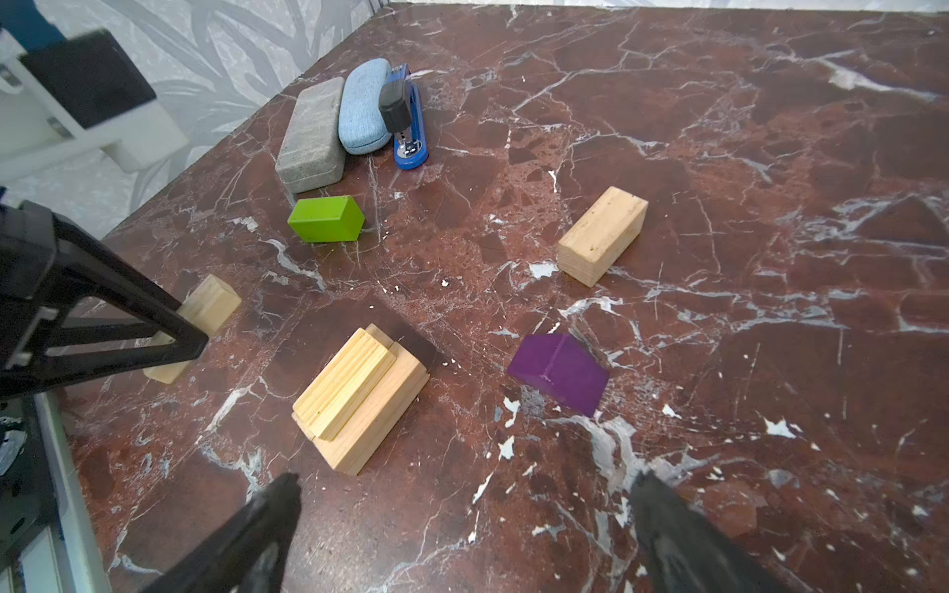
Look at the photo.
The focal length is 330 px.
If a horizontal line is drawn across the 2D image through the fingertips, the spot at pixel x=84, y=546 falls below it.
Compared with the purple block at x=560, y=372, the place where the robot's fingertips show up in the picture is lower.
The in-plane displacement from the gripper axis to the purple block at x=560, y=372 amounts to 0.058 meters to the right and 0.034 meters down.
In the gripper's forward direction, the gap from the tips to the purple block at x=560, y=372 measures 0.091 meters.
